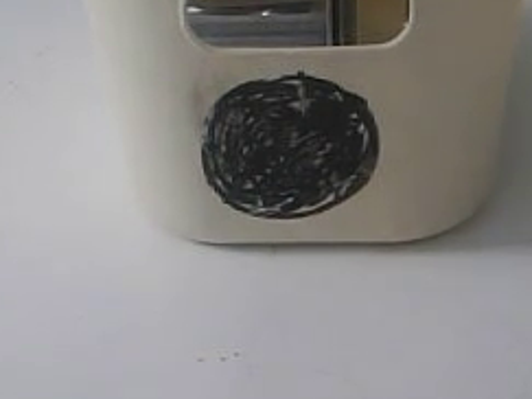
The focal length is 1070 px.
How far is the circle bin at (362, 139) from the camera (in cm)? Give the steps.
True span ≈ 15.7 cm
Opposite edges: (90, 21), (519, 21)
Apparent span = 519 - 90 = 429 px
Distance from the camera = focal length · true span / apparent span = 1070 · 15.7 / 429 = 39.2 cm
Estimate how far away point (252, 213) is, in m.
0.43
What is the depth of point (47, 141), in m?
0.53
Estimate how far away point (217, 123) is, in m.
0.40
